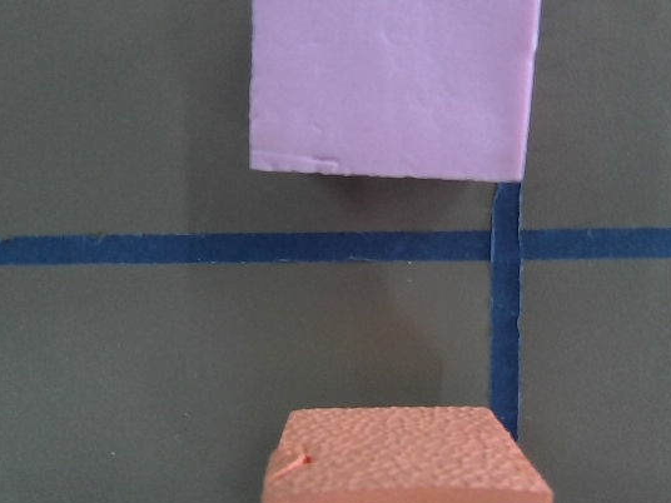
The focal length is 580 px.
From where the picture was taken, the surface at (98, 130) is about 18.8 cm away.
In this image, the depth of the surface at (585, 283) is roughly 18.3 cm.
For the surface at (54, 46) versus the surface at (520, 150), closer to the camera is the surface at (520, 150).
From the look of it, the surface at (269, 84) is 12.5 cm from the camera.
The segment joining the surface at (520, 150) and the surface at (98, 130) has a length of 13.3 cm.
Along the camera's viewing axis, the surface at (339, 479) is 11.9 cm out.
Measured in 3D, the distance from the surface at (327, 44) to the surface at (269, 84) is 1.5 cm.
